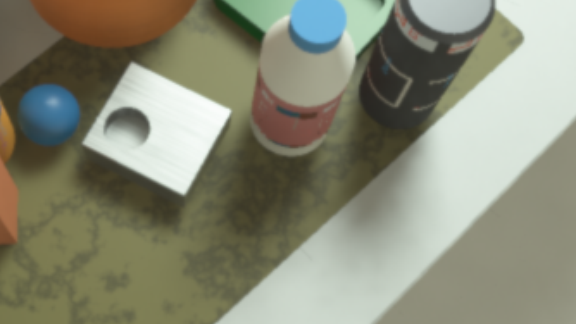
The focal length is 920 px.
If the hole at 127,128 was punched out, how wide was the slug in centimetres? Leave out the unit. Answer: 3.0
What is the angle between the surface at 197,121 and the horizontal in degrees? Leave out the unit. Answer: 0
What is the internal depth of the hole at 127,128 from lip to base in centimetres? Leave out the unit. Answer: 1.6
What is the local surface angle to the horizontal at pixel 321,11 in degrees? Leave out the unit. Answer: 0
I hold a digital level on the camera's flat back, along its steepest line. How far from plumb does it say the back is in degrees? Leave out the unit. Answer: 69
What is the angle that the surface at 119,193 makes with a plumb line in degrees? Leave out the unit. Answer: 90
